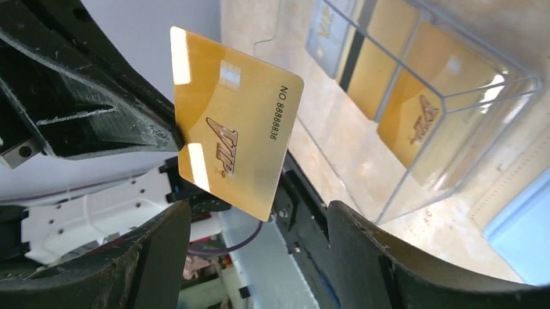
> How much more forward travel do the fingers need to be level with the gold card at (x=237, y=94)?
Approx. 2.1 cm.
